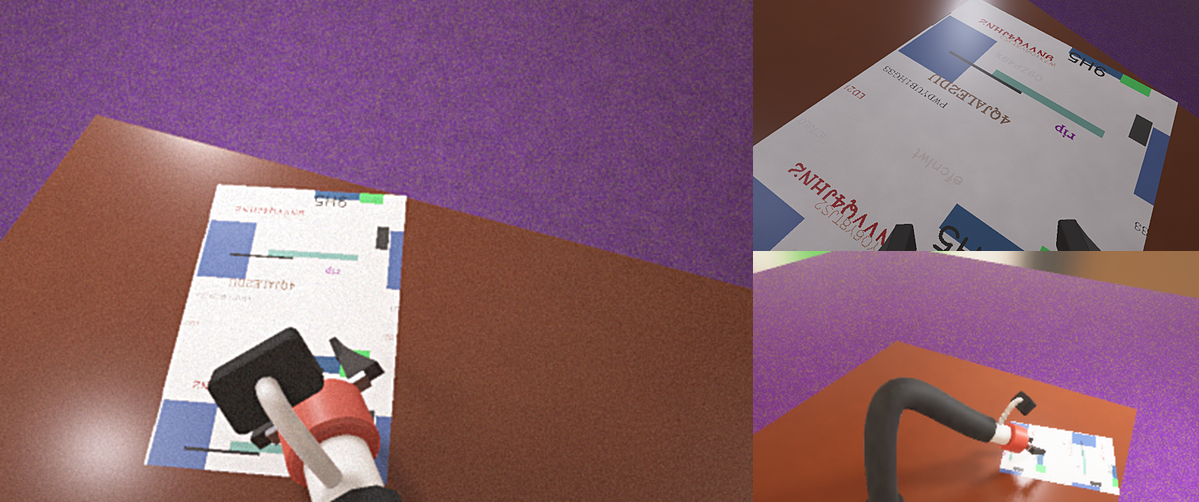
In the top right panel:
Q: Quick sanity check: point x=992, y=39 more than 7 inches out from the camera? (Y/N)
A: Y
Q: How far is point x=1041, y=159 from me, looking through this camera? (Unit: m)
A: Around 0.195 meters
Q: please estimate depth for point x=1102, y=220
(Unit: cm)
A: Around 17.7 centimeters
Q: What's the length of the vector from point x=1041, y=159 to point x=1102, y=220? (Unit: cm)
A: Around 5.0 centimeters
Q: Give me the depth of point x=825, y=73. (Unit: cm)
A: Around 20.6 centimeters
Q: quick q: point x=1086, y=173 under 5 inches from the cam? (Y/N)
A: N
